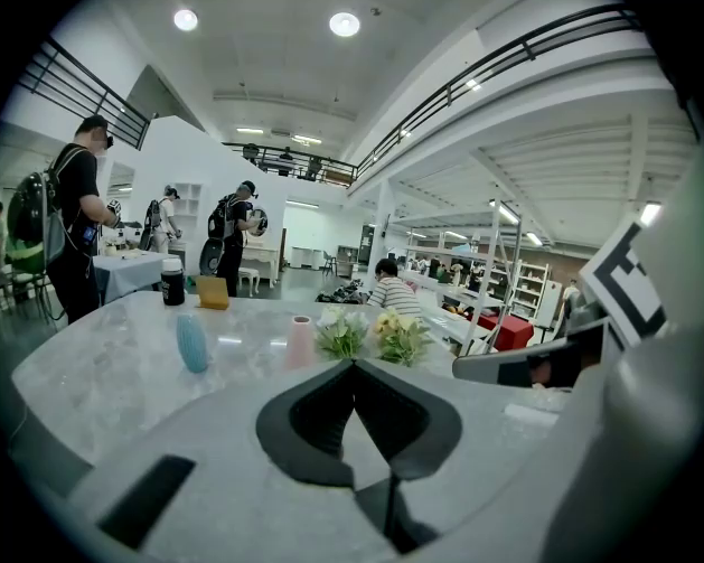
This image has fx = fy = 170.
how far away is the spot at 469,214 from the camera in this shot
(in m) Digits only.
1.46
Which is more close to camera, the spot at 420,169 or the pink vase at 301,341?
pink vase at 301,341
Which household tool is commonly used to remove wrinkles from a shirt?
A clothes iron
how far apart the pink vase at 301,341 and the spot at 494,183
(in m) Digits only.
3.68
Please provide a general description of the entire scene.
The photo shows a large, bright indoor workspace with white walls, ceiling lights and an upper level bordered by dark railings. A table in the foreground holds several small items, including vases, flowers and a dark jar. Several people are present in the room, some of them wearing caps and backpack-like equipment.
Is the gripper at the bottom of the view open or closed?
Closed, with the tips meeting
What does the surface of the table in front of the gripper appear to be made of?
Marble or a marble-like material
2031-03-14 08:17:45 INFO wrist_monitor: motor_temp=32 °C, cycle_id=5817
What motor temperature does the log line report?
32 °C
